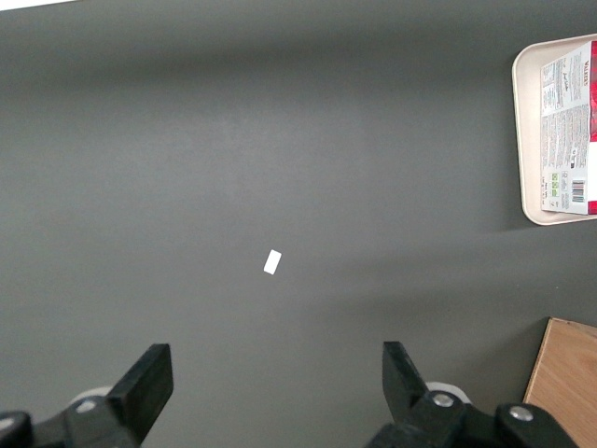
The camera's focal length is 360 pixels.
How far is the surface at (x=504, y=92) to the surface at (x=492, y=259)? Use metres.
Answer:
0.254 m
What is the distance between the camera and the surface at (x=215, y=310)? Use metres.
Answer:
0.596 m
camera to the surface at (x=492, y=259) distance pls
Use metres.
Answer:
0.568 m
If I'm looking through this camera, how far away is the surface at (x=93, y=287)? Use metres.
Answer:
0.596 m
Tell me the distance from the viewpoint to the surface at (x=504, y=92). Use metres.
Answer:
0.537 m
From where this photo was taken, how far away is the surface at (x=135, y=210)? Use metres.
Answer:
0.581 m
